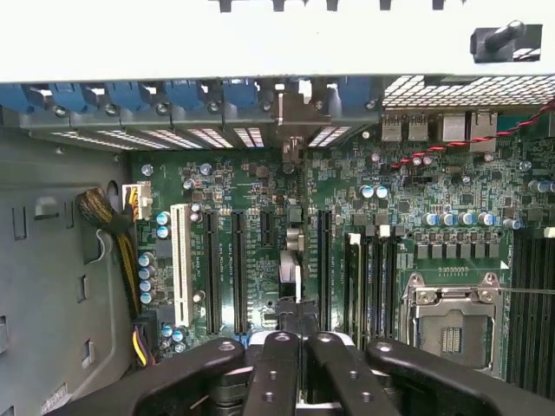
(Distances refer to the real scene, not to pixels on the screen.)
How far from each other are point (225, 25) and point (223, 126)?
0.175 feet

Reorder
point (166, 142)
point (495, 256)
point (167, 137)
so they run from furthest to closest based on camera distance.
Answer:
1. point (495, 256)
2. point (166, 142)
3. point (167, 137)

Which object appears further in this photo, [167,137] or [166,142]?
[166,142]

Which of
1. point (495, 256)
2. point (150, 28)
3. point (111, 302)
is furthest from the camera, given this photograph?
point (495, 256)

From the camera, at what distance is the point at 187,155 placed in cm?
24.2

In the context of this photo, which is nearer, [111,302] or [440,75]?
[440,75]

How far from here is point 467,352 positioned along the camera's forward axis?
0.829ft

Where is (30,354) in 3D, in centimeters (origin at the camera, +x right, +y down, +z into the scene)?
(-10.9, 6.3, 15.0)

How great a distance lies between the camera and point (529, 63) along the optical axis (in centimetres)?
9.3

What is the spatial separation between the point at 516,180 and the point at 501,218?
2.9cm

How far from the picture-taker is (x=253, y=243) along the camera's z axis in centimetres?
24.7

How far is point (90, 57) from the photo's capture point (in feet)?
0.301

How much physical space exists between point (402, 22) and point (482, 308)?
230 millimetres

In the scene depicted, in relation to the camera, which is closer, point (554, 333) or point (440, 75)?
point (440, 75)

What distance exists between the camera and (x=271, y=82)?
0.428ft

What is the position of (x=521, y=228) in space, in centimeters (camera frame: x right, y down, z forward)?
(17.8, 1.2, 24.5)

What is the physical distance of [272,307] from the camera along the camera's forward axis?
251mm

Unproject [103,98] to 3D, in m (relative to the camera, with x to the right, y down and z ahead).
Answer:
(-0.066, -0.044, 0.130)

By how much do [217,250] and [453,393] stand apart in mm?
185

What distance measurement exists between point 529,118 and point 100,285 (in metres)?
0.303

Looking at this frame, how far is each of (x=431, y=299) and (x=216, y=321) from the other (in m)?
0.158

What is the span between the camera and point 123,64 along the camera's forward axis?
3.63 inches

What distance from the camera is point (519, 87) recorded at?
0.149 meters
